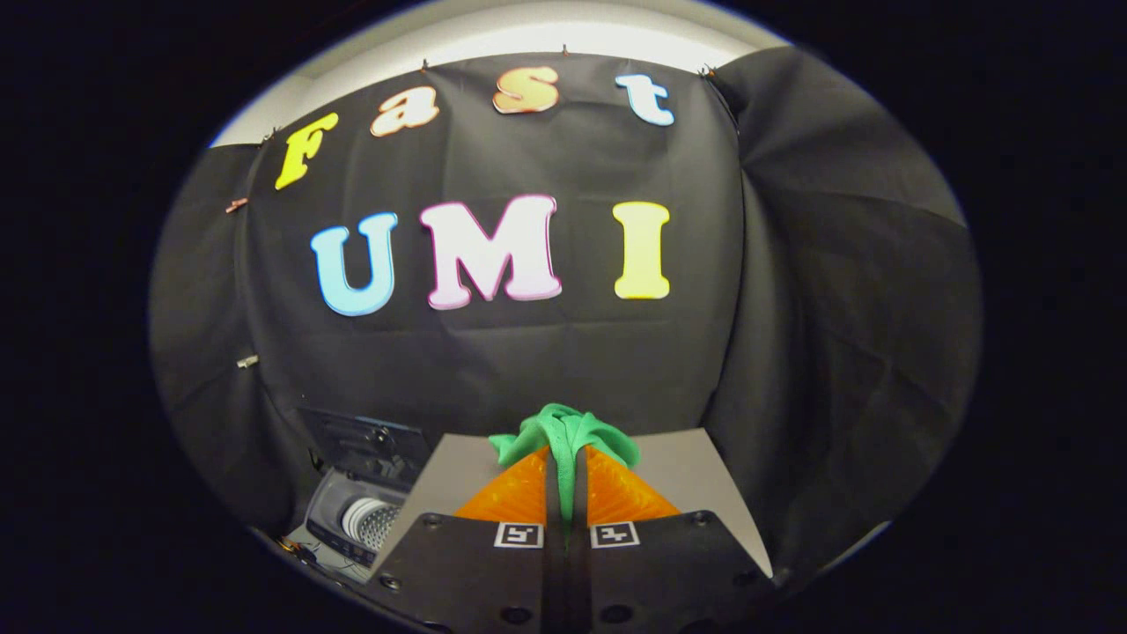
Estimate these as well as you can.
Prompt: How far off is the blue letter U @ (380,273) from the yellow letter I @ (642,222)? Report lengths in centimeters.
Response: 74

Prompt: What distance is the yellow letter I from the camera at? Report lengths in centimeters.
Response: 72

